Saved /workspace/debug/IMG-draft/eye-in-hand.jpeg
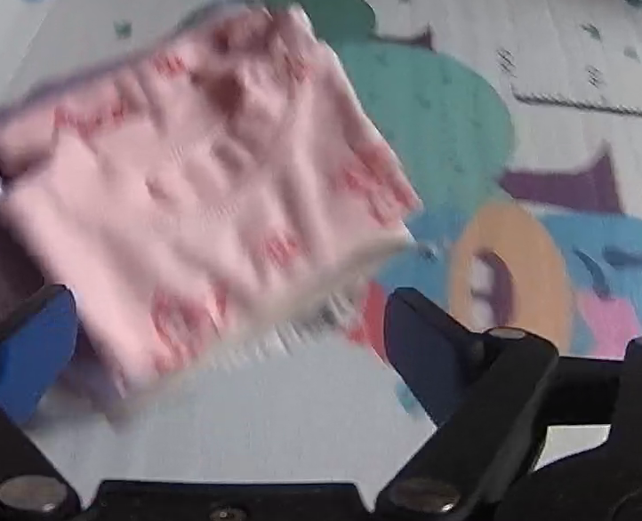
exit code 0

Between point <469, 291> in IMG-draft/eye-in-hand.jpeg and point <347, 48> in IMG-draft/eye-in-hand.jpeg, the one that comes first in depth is point <469, 291> in IMG-draft/eye-in-hand.jpeg.
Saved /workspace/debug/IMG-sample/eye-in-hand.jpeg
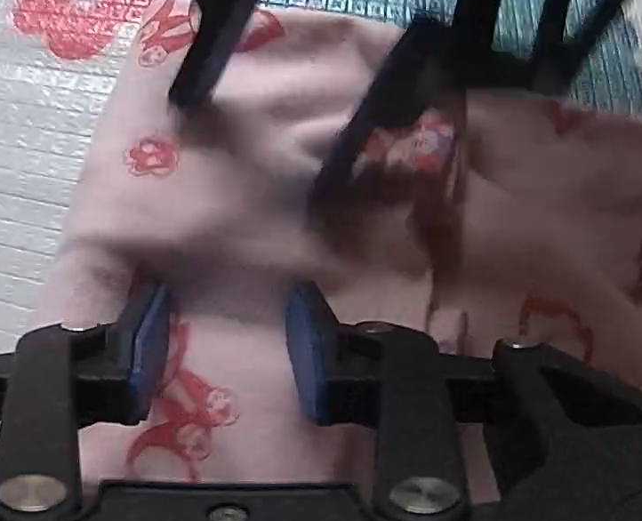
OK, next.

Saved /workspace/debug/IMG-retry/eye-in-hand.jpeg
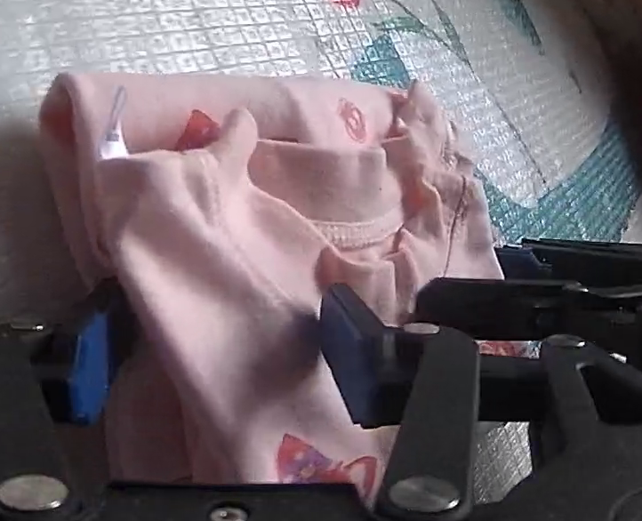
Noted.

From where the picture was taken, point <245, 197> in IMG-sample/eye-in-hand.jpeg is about 7 inches away.
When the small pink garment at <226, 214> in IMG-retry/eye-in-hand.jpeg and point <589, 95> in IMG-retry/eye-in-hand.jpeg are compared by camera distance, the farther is point <589, 95> in IMG-retry/eye-in-hand.jpeg.
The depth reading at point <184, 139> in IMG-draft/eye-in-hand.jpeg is 11 inches.
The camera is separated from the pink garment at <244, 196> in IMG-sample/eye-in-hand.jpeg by 7 inches.
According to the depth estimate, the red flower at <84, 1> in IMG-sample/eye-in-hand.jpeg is 8 inches from the camera.
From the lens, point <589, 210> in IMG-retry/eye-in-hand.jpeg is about 16 inches away.
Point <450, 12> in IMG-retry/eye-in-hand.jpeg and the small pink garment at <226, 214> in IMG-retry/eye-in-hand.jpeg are 10 inches apart.
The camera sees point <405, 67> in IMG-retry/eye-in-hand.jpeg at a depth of 12 inches.
